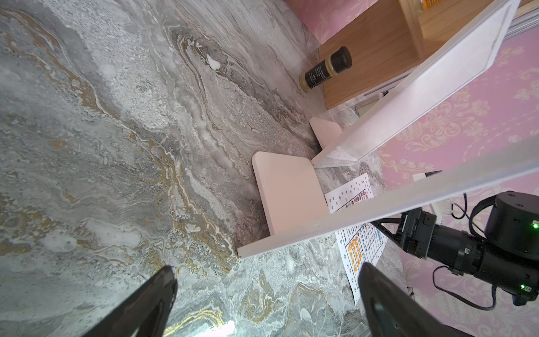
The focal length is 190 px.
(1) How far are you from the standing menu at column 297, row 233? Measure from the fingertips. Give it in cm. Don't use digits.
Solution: Six centimetres
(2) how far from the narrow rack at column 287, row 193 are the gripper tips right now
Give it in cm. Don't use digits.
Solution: Nineteen centimetres
